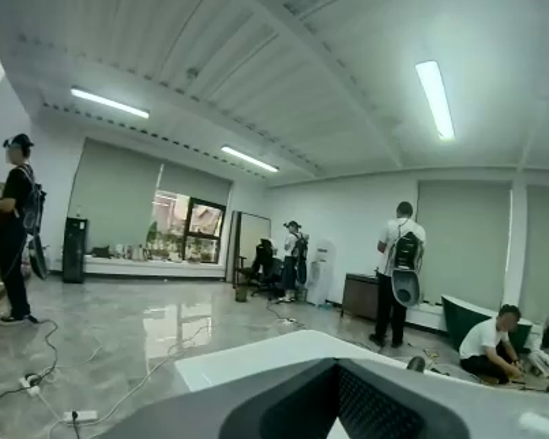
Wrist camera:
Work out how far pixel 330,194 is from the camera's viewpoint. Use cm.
398.5 centimetres
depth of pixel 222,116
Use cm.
295.6 centimetres
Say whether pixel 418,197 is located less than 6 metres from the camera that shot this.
Yes
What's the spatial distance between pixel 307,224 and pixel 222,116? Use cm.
250.3 centimetres
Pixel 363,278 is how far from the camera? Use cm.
271.0 centimetres
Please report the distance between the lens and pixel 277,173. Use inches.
197.1 inches
